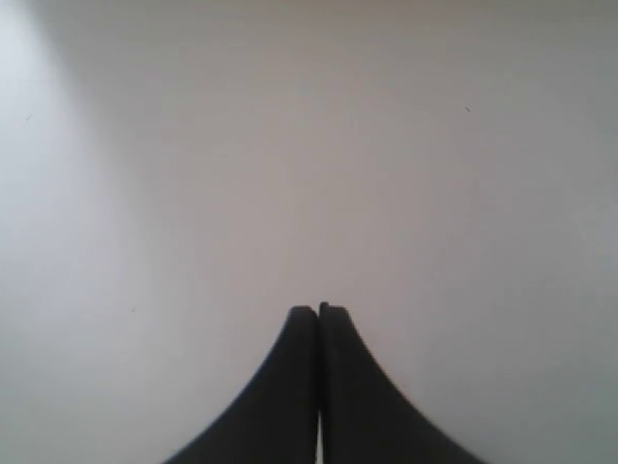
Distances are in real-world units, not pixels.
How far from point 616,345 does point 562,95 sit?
0.231 meters

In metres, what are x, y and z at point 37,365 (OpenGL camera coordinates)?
(-0.131, -0.064, -0.254)

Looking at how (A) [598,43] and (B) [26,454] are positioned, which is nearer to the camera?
(B) [26,454]

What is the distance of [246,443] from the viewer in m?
0.068

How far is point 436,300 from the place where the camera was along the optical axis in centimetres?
26.6

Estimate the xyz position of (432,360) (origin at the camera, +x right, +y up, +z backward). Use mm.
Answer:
(57, -59, -242)

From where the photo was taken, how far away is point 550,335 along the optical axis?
24.8 centimetres

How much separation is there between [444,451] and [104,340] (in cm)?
23.0

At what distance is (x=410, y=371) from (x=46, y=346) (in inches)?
7.02

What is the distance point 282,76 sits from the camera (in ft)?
1.491

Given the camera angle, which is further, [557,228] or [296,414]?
[557,228]

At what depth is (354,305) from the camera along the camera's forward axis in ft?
0.875

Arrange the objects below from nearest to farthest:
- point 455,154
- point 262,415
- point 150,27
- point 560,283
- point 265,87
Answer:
point 262,415, point 560,283, point 455,154, point 265,87, point 150,27

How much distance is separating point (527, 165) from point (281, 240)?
17.3 cm

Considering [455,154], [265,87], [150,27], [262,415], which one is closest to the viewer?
[262,415]

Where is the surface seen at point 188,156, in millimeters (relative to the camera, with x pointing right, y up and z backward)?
(-88, 56, -375)

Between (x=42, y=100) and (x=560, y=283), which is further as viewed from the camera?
(x=42, y=100)

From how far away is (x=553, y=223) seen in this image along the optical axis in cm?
30.1

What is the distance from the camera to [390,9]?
0.551 metres

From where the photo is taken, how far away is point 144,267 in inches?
11.69

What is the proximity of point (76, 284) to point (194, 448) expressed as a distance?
25.0 cm

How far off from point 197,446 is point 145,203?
0.950 ft

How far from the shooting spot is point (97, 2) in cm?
61.8
